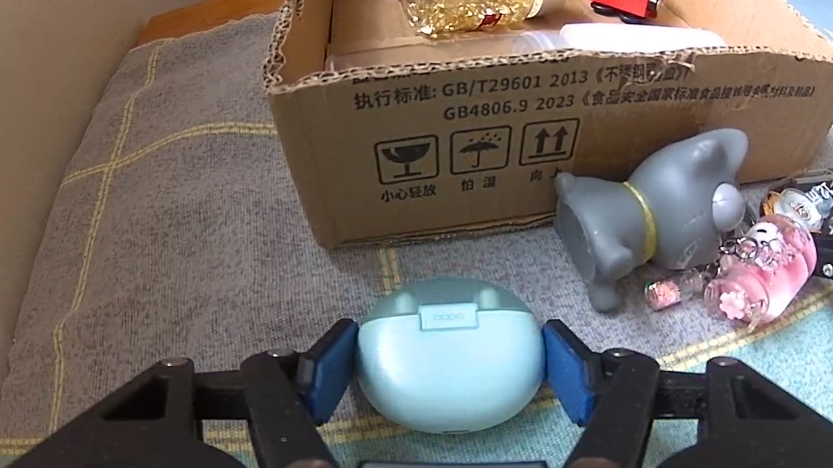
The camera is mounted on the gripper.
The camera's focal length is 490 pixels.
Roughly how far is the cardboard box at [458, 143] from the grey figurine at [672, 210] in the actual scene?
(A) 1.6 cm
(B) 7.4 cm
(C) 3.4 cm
(B) 7.4 cm
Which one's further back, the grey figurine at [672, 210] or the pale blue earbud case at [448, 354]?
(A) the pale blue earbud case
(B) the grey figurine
(B) the grey figurine
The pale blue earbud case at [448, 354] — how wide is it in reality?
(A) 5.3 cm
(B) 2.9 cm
(A) 5.3 cm
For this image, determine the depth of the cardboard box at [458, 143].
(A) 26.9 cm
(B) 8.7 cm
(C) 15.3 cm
(C) 15.3 cm
